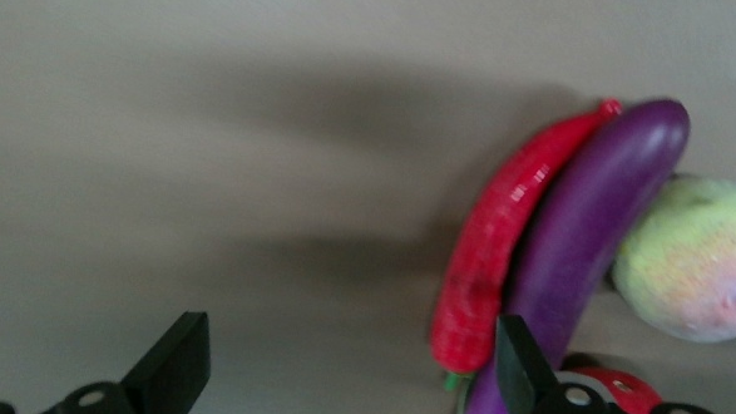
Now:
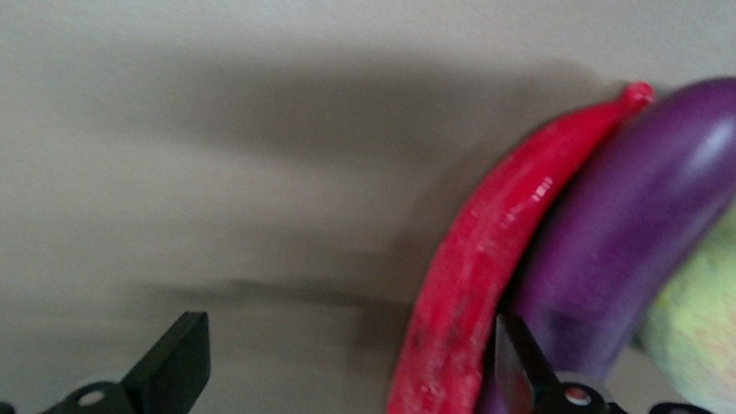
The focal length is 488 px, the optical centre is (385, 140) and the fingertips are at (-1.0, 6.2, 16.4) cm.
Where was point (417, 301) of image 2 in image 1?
[454, 251]
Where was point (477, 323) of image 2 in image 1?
[497, 264]
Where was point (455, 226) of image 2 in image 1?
[481, 198]
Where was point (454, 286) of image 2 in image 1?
[481, 239]
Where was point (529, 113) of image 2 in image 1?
[532, 118]
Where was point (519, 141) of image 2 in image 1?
[525, 138]
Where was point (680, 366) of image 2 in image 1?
[635, 293]
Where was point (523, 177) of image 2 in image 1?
[529, 165]
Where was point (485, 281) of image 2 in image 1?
[503, 236]
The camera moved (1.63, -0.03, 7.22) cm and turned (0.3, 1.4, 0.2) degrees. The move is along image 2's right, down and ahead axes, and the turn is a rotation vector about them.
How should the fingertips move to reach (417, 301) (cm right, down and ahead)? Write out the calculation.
In image 1: (454, 251)
Lens distortion: small
With the camera's turn undone = (454, 251) rotated by (-0.3, -1.4, -0.2) degrees = (442, 253)
Parallax in y = 253 − 301 = -48 px
Pixels from centre = 253 − 140 = 113 px
Depth = (focal length × move down − pixels from centre × move ahead) / parallax = (488 × (-0.03) − 113 × 7.22) / (-48) = (-14.64 − 815.86) / (-48) = -830.5 / (-48) = 17.3 cm
Right of the camera = (x − centre x) × depth / focal length = (417 − 385) × 17.3 / 488 = 1.1 cm
Down from the camera = (y − centre y) × depth / focal length = (301 − 140) × 17.3 / 488 = 5.7 cm
Offset = (right, down, depth) − fingertips = (1.1, 5.7, 17.3) − (-1.0, 6.2, 16.4) = (2.1, -0.5, 0.9) cm
Between the fingers? maybe
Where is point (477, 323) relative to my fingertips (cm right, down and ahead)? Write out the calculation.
In image 1: (497, 264)
Lens distortion: small
With the camera's turn undone = (497, 264) rotated by (-0.3, -1.4, -0.2) degrees = (485, 266)
Parallax in y = 266 − 323 = -57 px
Pixels from centre = 266 − 140 = 126 px
Depth = (focal length × move down − pixels from centre × move ahead) / parallax = (488 × (-0.03) − 126 × 7.22) / (-57) = (-14.64 − 909.72) / (-57) = -924.36 / (-57) = 16.2 cm
Right of the camera = (x − centre x) × depth / focal length = (477 − 385) × 16.2 / 488 = 3.1 cm
Down from the camera = (y − centre y) × depth / focal length = (323 − 140) × 16.2 / 488 = 6.1 cm
Offset = (right, down, depth) − fingertips = (3.1, 6.1, 16.2) − (-1.0, 6.2, 16.4) = (4.1, -0.1, -0.2) cm
Between the fingers? maybe
